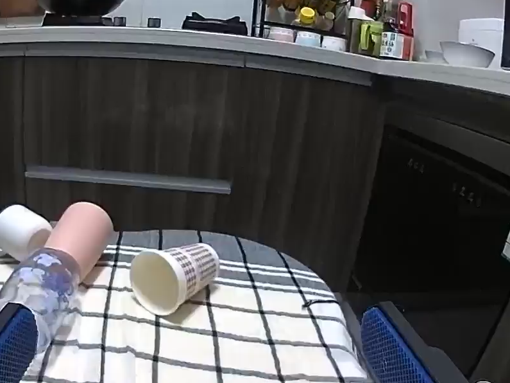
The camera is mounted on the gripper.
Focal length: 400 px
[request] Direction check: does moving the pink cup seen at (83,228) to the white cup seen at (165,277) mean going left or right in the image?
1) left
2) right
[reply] 2
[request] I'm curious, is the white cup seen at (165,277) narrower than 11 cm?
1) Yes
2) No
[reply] 1
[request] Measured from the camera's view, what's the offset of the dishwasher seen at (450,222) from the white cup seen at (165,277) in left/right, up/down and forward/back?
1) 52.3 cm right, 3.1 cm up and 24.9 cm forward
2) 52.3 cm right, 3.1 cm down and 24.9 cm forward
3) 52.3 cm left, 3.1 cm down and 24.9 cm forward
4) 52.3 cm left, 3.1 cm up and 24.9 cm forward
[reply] 1
